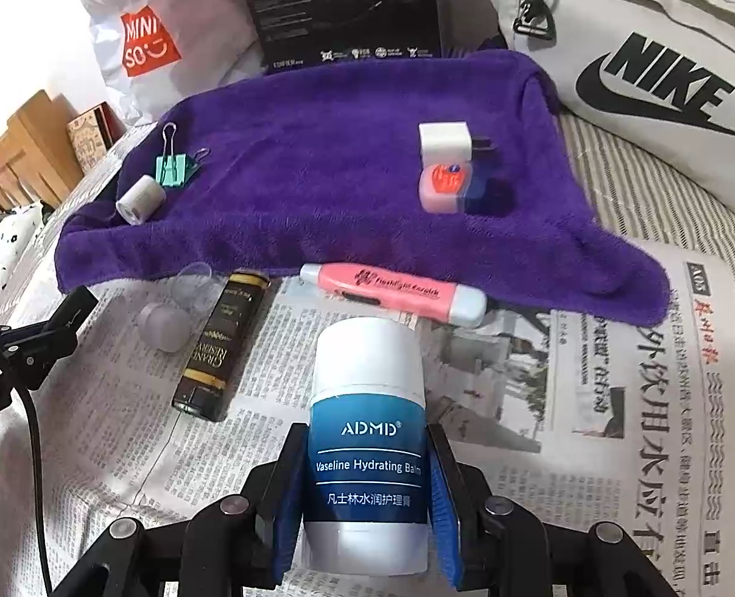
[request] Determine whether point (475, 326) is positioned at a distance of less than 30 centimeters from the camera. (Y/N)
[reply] Y
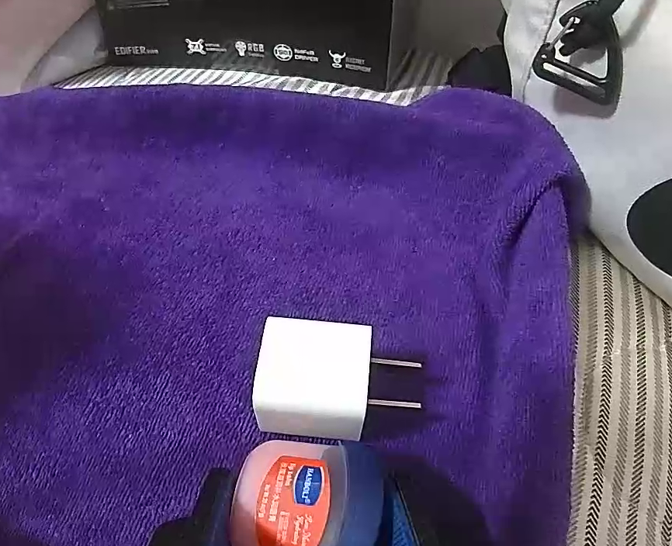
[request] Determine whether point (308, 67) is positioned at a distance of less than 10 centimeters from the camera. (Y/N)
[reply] N
